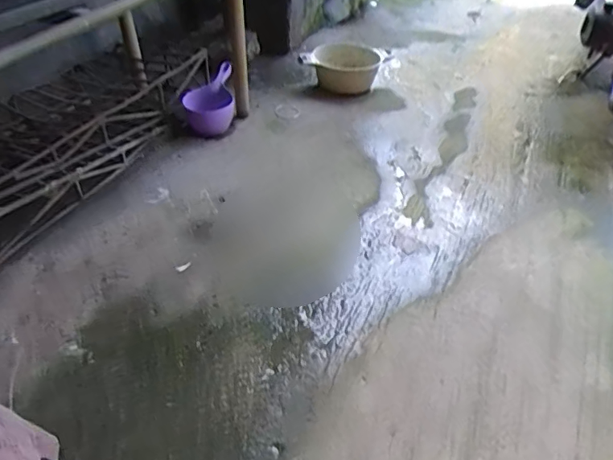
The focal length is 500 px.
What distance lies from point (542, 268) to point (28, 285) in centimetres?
113.2

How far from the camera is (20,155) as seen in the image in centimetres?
121.4

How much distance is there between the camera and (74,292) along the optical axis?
1034mm

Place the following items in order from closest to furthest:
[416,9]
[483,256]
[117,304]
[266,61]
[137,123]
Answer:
1. [117,304]
2. [483,256]
3. [137,123]
4. [266,61]
5. [416,9]

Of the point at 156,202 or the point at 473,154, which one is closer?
the point at 156,202

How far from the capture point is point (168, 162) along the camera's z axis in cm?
146.9

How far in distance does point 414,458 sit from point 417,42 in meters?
1.956

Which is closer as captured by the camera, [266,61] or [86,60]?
[86,60]

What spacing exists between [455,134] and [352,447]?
1154mm

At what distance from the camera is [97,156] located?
1.349 metres

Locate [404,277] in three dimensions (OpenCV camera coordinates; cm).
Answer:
(21.8, 10.7, 111.4)

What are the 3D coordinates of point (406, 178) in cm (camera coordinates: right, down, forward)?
(28.4, -14.5, 141.8)

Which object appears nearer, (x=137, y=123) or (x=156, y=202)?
(x=156, y=202)

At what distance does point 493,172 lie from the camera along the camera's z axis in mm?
1454

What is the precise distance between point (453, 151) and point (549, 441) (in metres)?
0.951

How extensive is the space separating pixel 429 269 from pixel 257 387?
0.481 metres

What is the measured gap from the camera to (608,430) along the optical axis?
84.5 centimetres

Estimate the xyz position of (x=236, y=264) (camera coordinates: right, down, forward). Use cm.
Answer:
(-15.9, 7.8, 114.1)

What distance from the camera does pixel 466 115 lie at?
1.756 m

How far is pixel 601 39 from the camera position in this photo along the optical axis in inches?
60.96

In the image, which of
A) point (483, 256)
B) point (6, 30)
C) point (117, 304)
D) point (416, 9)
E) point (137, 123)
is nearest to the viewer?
point (6, 30)

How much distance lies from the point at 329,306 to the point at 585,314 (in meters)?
0.527

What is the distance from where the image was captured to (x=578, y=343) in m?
0.973
